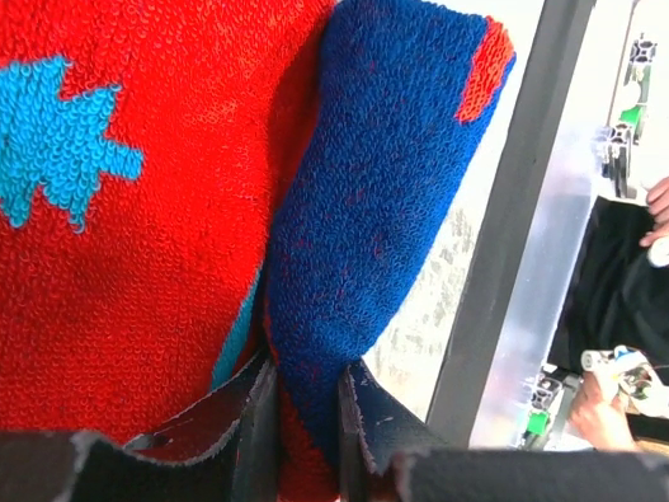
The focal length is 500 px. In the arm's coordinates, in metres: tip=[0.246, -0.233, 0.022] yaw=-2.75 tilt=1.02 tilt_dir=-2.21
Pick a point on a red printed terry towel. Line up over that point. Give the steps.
Red printed terry towel: at (118, 239)
Going straight down, the gripper lands at: (288, 342)
Offset right in the picture ~ -0.052 m
Offset up in the picture ~ 0.047 m
Picture right, in the arm's axes = (cos(yaw), sin(yaw)) = (cos(-2.75), sin(-2.75)) = (-0.924, -0.382)
Picture up, in the arm's axes = (-sin(yaw), cos(yaw)) = (0.382, -0.924)
Move = offset right * picture right + offset up * picture up = -0.052 * (-0.924, -0.382) + 0.047 * (0.382, -0.924) = (0.066, -0.024) m
New position = tip + move = (0.246, -0.233) + (0.066, -0.024) = (0.312, -0.257) m
Length of the move = sqrt(0.066**2 + (-0.024)**2) = 0.070 m
Lined up to begin with (within 0.02 m)? 0.070 >= 0.02, so no
